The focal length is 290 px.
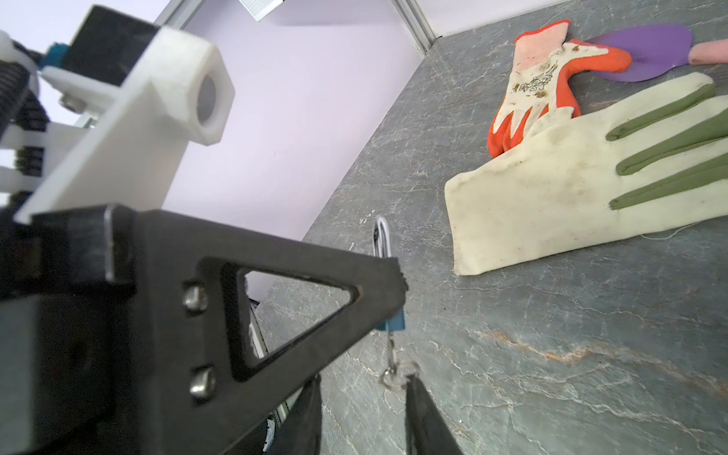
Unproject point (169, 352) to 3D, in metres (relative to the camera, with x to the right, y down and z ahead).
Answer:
(-0.049, 0.030, 0.074)

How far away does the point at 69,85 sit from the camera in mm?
99

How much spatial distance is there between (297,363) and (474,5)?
70.9 cm

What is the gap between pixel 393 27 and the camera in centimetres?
68.2

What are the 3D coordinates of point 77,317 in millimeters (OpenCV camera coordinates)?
(-63, 19, 64)

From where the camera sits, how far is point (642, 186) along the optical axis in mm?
256

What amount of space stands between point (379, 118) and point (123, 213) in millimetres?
692

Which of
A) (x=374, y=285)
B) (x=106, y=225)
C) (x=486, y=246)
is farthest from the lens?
(x=486, y=246)

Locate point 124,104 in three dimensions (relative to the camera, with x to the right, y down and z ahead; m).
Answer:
(-0.079, -0.038, 0.097)

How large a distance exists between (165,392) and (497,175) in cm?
35.2

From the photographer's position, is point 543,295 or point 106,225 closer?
point 106,225

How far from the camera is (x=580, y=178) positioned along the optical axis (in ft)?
0.973

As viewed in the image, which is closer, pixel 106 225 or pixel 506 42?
pixel 106 225

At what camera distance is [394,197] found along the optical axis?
495 millimetres

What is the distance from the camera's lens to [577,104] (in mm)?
330

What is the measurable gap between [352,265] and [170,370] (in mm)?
55

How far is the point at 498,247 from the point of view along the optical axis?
1.049 ft

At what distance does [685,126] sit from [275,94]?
590mm

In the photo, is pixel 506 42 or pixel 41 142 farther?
pixel 506 42

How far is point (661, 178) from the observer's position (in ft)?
0.811

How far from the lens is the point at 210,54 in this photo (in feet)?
0.363

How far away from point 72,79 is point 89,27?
2.2cm

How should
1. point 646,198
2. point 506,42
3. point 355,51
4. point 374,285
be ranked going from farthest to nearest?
1. point 355,51
2. point 506,42
3. point 646,198
4. point 374,285
